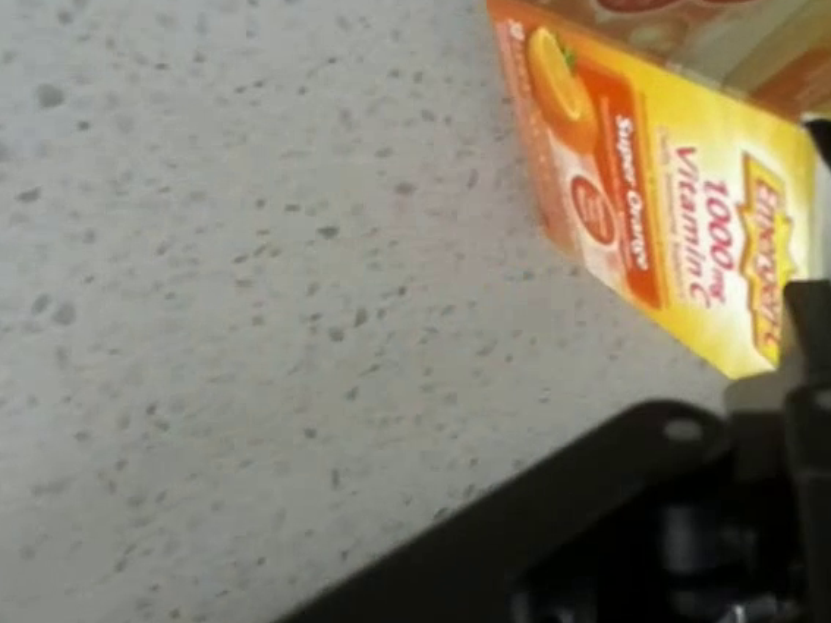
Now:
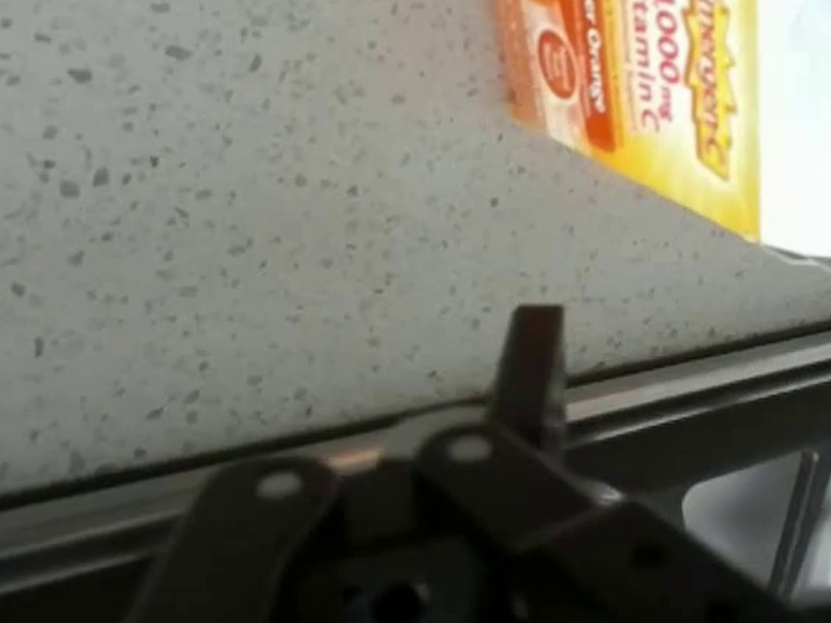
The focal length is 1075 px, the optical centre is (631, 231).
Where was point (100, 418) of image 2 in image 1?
[395, 526]
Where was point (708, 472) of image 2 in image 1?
out of view
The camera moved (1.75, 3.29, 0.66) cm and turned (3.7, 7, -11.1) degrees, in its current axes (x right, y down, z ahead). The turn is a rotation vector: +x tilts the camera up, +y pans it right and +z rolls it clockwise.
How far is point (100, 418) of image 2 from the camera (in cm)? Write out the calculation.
Same point in image 1: (395, 526)
Lens distortion: small
With the camera's turn undone = (395, 526) rotated by (-3.7, -7, 11.1) degrees = (184, 547)
Shift in y = 547 - 418 = 129 px
Pixels from centre = 547 - 231 = 316 px
Depth = (focal length * move down - pixels from centre * move ahead) / shift = (1075 * 3.29 - 316 * 0.66) / 129 = (3536.75 - 208.56) / 129 = 3328.19 / 129 = 25.8 cm
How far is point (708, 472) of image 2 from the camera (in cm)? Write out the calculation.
Same point in image 1: out of view, so can't triangulate
Estimated depth ≈ 32.1 cm
